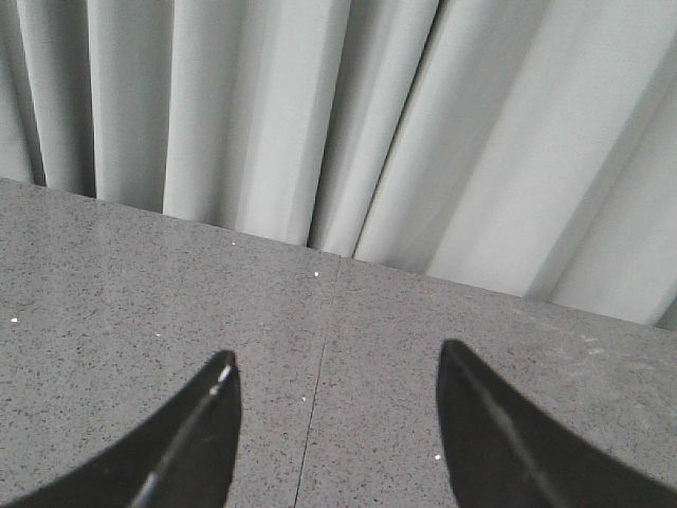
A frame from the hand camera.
Question: Judge whether pixel (x=412, y=411) lies more than 400 millimetres away from the camera. (Y/N)
Answer: Y.

Question: How far does pixel (x=146, y=222) lie from the point of view of this shot? In millimetres, please. Tell me briefly.
Answer: Somewhere near 635 millimetres.

Question: What depth would a depth sensor at the camera report for pixel (x=240, y=345)? In millimetres, please. Tell me briefly.
Answer: About 502 millimetres from the camera.

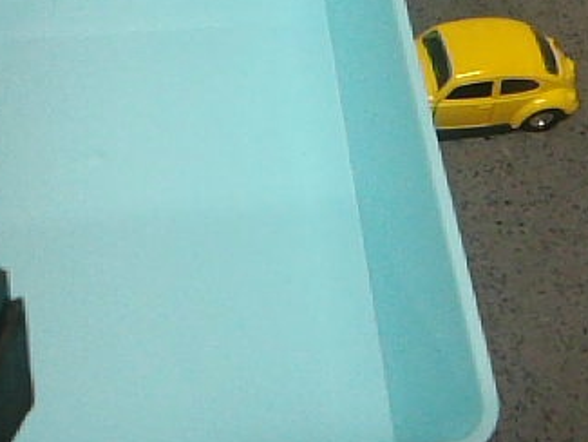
Question: Judge whether pixel (x=559, y=209) lies more than 770 millimetres away from the camera. (Y/N)
Answer: N.

Question: How far does pixel (x=574, y=283) lie from the point of view of this shot? In millimetres, please. Tell me briefly.
Answer: Somewhere near 363 millimetres.

Question: What depth would a depth sensor at the camera report for pixel (x=82, y=71)? In millimetres, please. Tell me briefly.
Answer: About 402 millimetres from the camera.

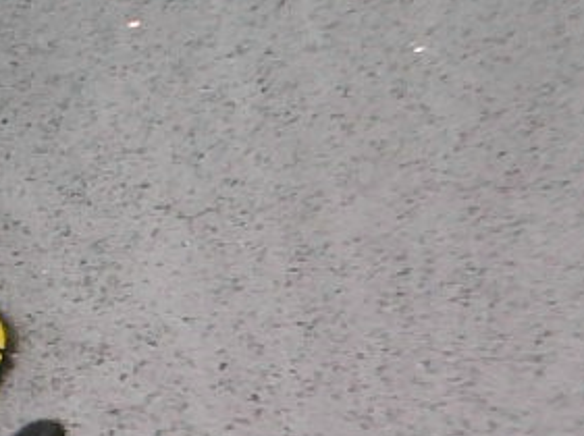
Question: Judge whether pixel (x=535, y=67) lies more than 800 millimetres away from the camera. (Y/N)
Answer: N.

Question: How far does pixel (x=40, y=227) lie from the point of view of this shot? In millimetres, please. Tell me briefly.
Answer: Somewhere near 386 millimetres.

Question: What depth would a depth sensor at the camera report for pixel (x=283, y=403)? In millimetres, please. Tell me briefly.
Answer: About 331 millimetres from the camera.

